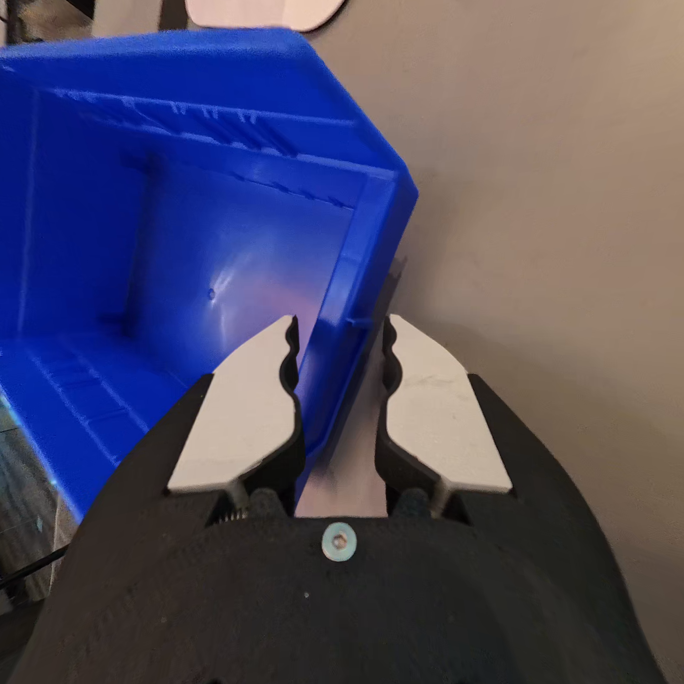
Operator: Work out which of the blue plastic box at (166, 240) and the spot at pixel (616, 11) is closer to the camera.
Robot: the spot at pixel (616, 11)
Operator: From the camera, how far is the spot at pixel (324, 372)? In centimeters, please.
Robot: 13.7 centimeters
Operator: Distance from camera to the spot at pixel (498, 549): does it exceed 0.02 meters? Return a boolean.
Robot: true
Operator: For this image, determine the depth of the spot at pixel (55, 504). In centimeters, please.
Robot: 270.9 centimeters
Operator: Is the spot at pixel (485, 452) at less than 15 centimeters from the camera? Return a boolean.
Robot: true
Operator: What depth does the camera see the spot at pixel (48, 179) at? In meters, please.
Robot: 0.229 meters
